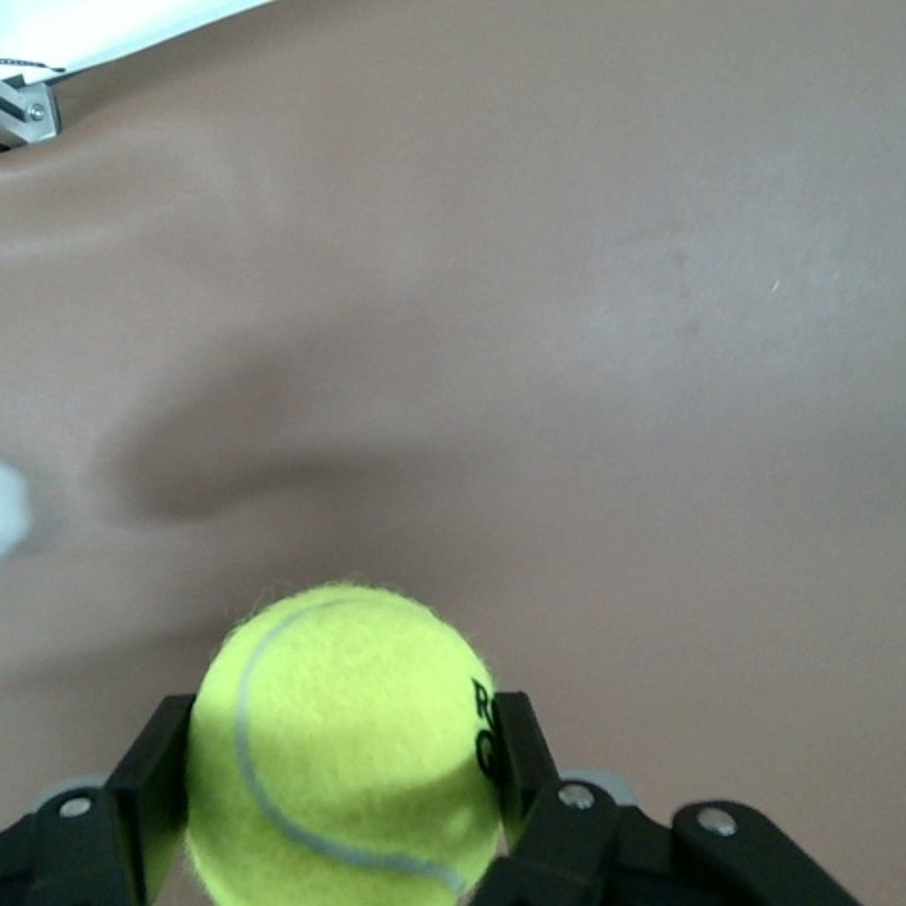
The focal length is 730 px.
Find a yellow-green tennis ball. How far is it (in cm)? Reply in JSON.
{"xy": [340, 737], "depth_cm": 12.9}
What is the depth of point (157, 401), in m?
0.54
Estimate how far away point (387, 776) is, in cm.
12.7
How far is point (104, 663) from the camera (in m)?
0.56
